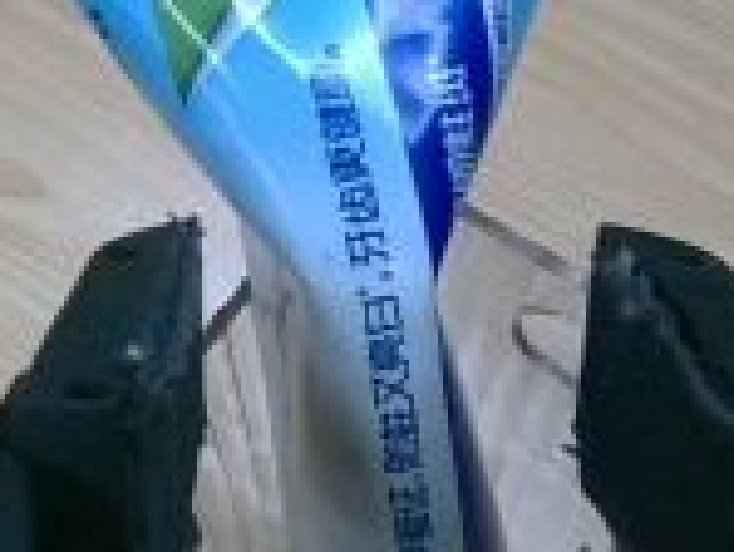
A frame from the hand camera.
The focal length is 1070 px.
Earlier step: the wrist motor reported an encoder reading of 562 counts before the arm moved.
Where along the depth axis is the blue-and-white toothpaste tube located at [352, 150], counting from the camera? [cm] Return JSON.
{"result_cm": 10.2}
Tell me the distance from the camera to point [91, 317]. [cm] Return JSON.
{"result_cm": 8.5}
Along the viewing direction, how far away is point [278, 36]? [cm] Return JSON.
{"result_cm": 10.1}
20 cm — is point [697, 549] closer than that to the camera? Return JSON.
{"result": true}
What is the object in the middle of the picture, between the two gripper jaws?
A toothpaste tube
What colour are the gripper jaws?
The gripper jaws are black.
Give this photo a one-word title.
Toothpaste
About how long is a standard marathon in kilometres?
About 42 kilometres
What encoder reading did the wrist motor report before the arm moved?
562 counts
